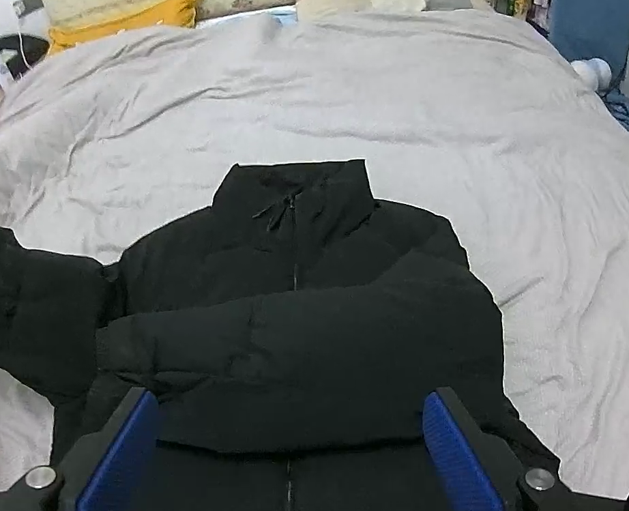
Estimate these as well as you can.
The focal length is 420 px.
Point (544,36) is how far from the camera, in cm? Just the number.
112.7
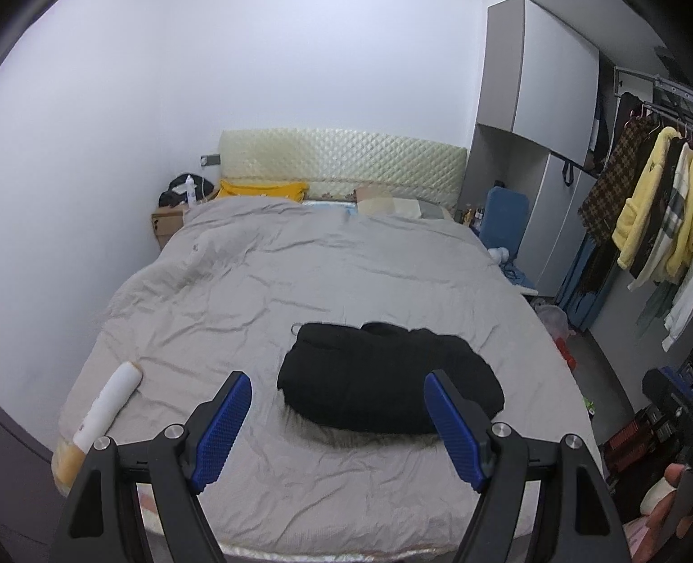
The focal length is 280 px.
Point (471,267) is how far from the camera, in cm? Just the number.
127.2
